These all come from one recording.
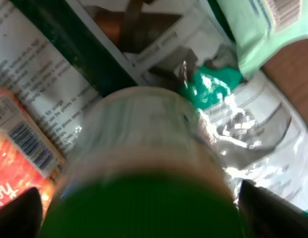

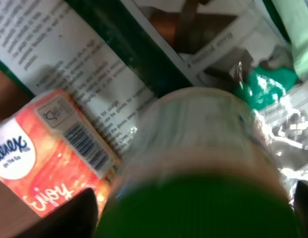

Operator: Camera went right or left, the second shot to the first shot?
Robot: right
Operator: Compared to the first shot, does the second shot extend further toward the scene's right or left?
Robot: left
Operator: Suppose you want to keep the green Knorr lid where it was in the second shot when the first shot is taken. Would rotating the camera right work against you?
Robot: yes
